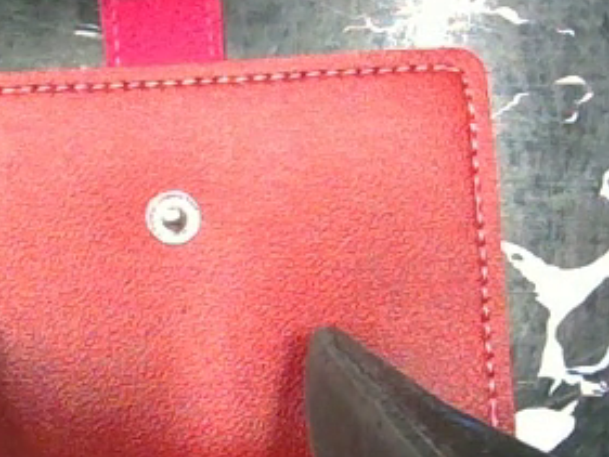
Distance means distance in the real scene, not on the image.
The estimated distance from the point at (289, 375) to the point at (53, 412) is 3.9 centimeters.
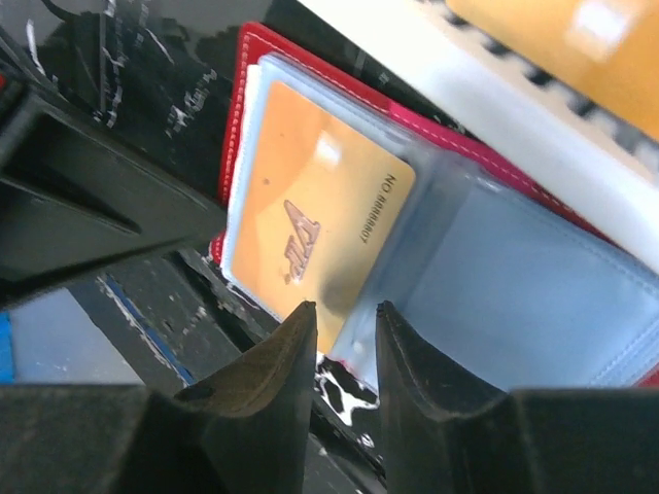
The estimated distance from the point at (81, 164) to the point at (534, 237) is 13.2 centimeters.
